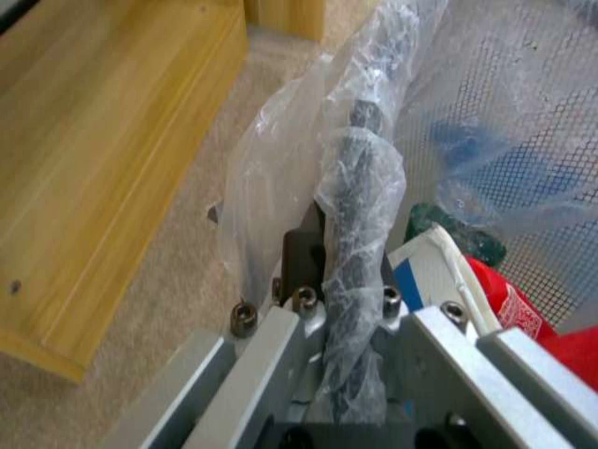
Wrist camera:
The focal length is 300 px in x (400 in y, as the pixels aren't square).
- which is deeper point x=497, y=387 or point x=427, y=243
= point x=427, y=243
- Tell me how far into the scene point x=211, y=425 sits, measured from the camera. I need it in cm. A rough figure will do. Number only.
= 6
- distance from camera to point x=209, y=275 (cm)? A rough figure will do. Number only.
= 46
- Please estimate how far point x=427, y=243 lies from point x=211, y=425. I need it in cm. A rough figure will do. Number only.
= 14
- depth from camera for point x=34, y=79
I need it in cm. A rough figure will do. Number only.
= 50
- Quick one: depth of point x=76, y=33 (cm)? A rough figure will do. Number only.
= 55
